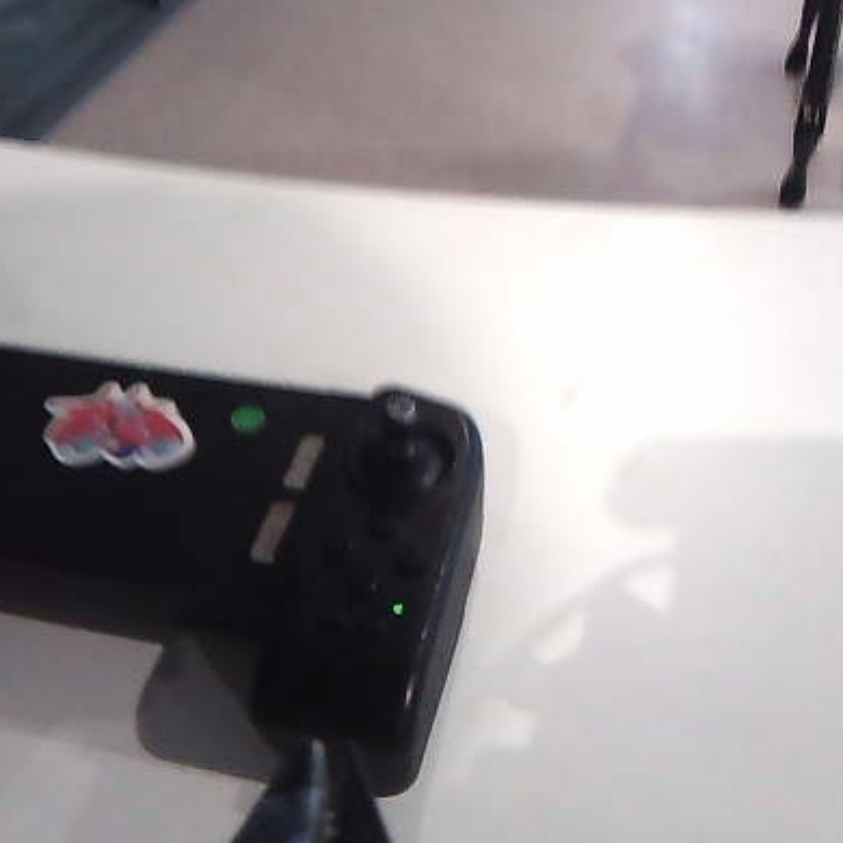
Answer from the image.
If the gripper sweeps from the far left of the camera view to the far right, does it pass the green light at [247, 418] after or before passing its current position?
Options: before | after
before
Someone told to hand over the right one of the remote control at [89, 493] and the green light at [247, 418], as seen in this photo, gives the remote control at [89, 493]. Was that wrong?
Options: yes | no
yes
